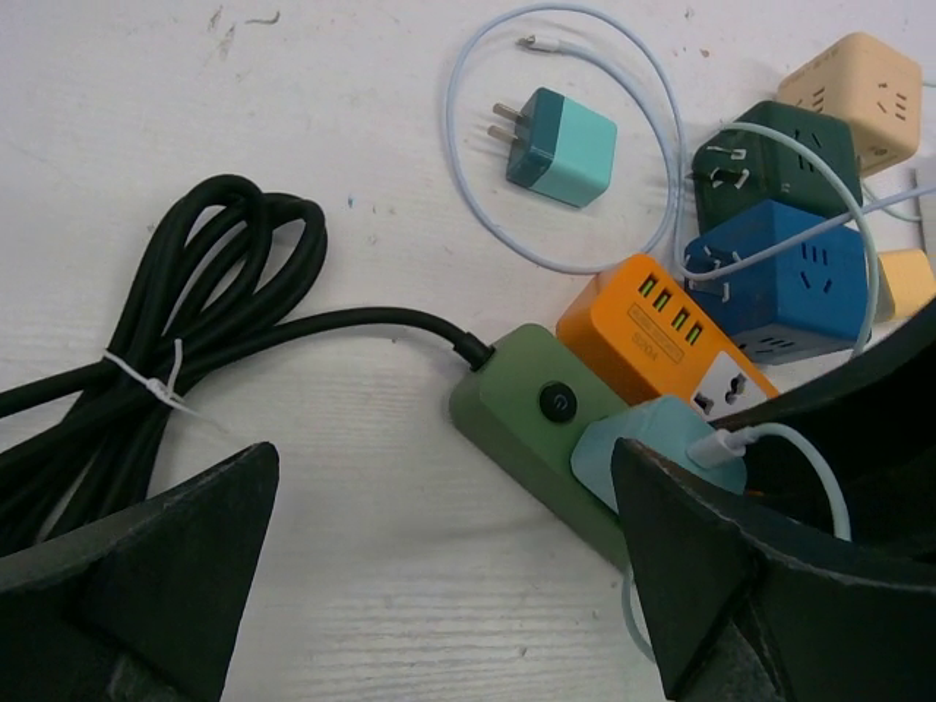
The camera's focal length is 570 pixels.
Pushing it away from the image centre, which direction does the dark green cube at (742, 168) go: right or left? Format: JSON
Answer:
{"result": "right"}
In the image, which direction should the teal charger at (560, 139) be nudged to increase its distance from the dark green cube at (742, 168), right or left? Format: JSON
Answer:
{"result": "left"}
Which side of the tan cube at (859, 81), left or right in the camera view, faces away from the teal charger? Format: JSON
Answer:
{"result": "right"}
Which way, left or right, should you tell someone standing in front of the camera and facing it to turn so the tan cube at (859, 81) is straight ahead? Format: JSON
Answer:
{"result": "left"}
